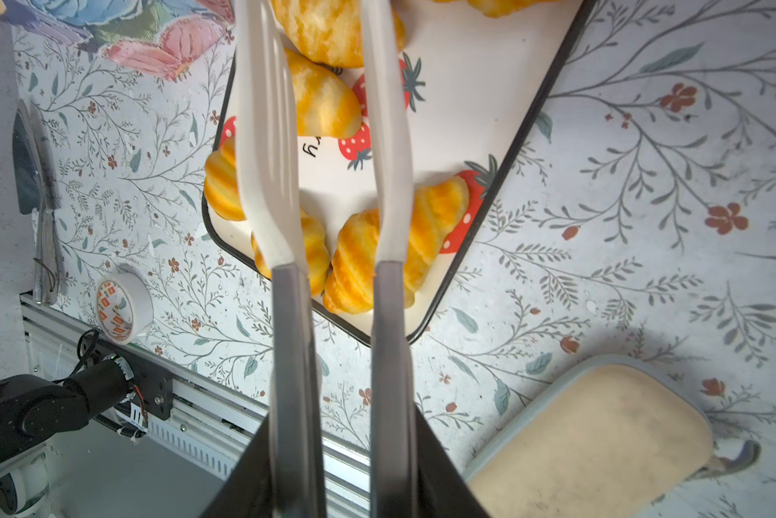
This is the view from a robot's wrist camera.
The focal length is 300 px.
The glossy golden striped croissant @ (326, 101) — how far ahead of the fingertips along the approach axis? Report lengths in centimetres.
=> 20.4cm.
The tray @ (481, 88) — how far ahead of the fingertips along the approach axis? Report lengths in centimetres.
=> 19.1cm.
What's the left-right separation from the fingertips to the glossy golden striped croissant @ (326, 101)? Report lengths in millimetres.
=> Left 17mm.
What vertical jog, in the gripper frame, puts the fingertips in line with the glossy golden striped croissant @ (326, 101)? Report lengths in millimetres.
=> Up 77mm.
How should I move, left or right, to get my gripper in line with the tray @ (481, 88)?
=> Right.
